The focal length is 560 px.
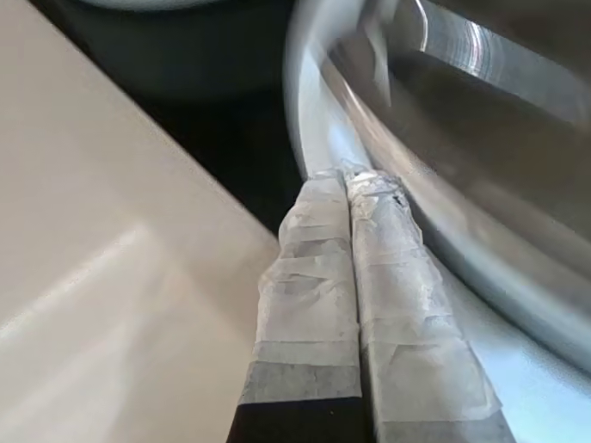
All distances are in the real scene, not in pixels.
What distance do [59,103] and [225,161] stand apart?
154mm

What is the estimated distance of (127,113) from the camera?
388 millimetres

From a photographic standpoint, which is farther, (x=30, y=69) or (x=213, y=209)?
(x=30, y=69)

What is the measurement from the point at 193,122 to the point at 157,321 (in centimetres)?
14.0

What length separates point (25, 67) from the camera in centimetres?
44.2

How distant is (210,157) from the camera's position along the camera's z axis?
349mm

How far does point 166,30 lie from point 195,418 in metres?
0.30

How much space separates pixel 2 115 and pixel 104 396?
0.814 feet

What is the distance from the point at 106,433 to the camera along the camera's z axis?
26.8 cm

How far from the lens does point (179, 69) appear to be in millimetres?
400

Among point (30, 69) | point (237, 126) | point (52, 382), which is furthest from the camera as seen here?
point (30, 69)

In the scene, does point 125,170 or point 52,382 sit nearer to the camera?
point 52,382

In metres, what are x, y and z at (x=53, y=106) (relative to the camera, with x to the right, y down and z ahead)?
(-0.179, -0.085, 0.408)

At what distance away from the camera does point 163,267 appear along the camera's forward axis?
0.31 meters

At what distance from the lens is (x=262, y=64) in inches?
15.14

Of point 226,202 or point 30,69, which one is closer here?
point 226,202

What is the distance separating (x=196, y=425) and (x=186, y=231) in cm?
11.0

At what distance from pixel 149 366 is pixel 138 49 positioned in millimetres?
252

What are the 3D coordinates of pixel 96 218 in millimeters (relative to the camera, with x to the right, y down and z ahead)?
(-123, -2, 343)

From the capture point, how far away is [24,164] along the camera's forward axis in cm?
38.1

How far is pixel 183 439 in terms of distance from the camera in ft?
0.85

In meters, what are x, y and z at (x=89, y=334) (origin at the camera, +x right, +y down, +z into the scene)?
(-0.111, 0.061, 0.299)

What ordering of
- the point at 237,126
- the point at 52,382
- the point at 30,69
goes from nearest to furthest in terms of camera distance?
the point at 52,382 < the point at 237,126 < the point at 30,69
